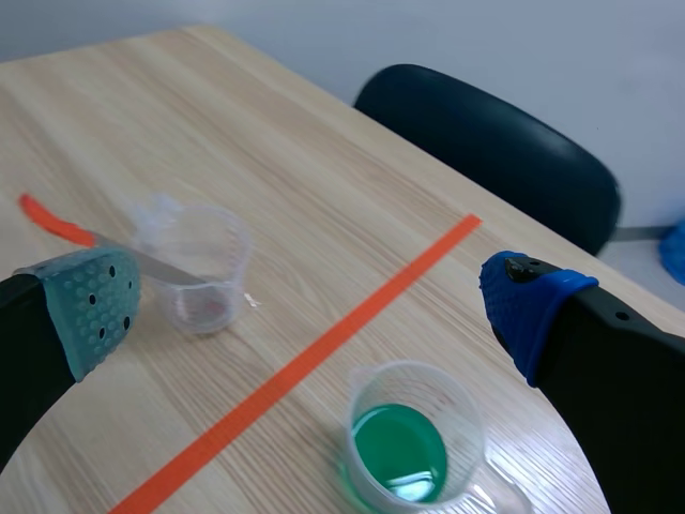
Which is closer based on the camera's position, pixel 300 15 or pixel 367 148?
pixel 367 148

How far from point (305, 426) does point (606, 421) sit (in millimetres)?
298

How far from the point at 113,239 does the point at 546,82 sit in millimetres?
1059

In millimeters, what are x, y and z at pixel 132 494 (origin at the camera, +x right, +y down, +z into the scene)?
(-152, 168, 290)

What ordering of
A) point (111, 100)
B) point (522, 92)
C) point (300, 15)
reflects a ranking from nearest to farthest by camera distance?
point (111, 100)
point (300, 15)
point (522, 92)

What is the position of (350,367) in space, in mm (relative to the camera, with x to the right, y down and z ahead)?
(1, 103, 382)

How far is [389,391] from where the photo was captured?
0.316 meters

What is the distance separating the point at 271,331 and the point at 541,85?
100.5 centimetres

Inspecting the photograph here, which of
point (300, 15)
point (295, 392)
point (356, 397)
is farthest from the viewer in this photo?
point (300, 15)

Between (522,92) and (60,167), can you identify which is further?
(522,92)

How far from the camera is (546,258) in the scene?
0.521 m

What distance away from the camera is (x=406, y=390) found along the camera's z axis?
317 mm

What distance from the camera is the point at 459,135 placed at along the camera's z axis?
640mm

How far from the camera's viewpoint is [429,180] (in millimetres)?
590

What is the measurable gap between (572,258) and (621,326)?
0.514 meters

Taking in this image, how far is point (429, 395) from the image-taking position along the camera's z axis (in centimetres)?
31.5

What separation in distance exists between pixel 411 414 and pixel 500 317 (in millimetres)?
252

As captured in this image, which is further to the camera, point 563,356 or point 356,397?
point 356,397

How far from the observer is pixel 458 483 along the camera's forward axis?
276 mm

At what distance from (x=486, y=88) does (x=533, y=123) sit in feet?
1.597

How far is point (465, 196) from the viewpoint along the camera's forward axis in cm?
57.8

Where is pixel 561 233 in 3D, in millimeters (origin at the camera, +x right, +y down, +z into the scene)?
(294, -28, 576)

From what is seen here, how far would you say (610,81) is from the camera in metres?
1.094
